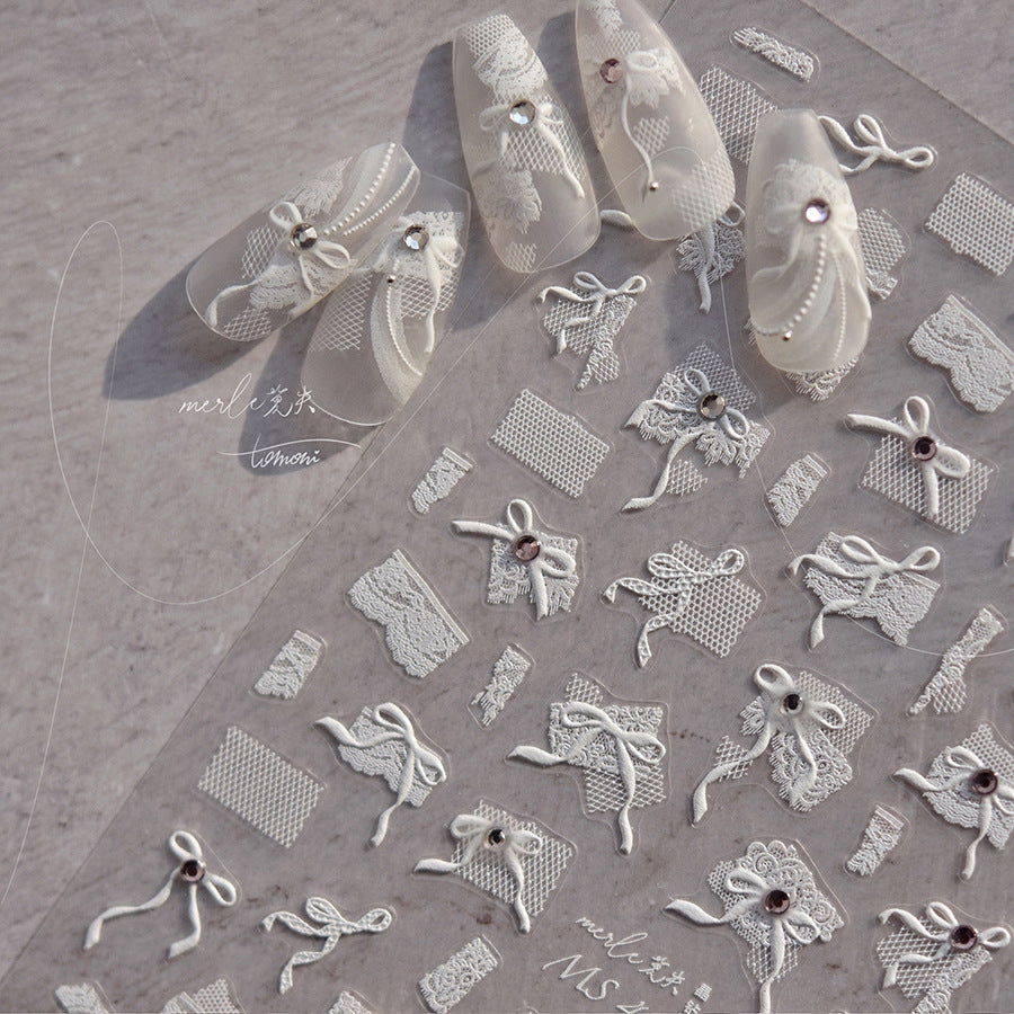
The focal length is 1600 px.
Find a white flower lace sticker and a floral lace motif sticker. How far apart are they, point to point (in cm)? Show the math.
White flower lace sticker: pixel (793, 739), depth ≈ 14.5 cm
Floral lace motif sticker: pixel (607, 750), depth ≈ 14.6 cm
Gap in the image plane ≈ 1.7 cm
Depth gap = 14.6 − 14.5 = 0.1 cm
Total distance = √(gap in the image plane² + depth gap²) = √(1.7² + 0.1²) = 1.7 cm
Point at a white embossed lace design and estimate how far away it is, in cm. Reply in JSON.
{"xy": [693, 597], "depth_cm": 14.7}
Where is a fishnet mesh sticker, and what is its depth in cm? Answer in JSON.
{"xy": [260, 786], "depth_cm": 14.6}
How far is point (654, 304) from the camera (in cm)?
14.8
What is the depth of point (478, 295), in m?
0.15
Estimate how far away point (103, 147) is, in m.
0.15
